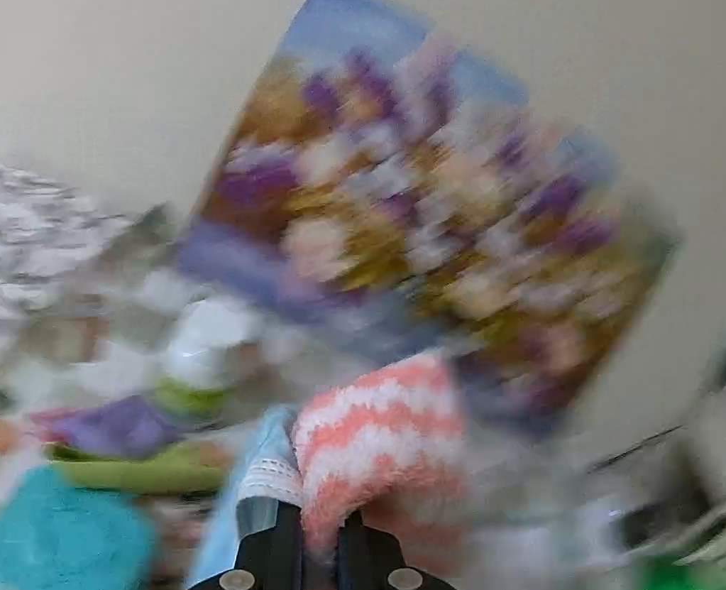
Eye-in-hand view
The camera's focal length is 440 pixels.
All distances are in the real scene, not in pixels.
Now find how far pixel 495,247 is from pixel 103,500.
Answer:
495 mm.
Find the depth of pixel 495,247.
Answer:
532 mm.
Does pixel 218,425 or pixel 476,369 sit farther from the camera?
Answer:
Pixel 476,369.
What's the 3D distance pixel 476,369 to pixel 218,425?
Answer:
363 mm.
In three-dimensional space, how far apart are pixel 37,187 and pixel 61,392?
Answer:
380 mm.
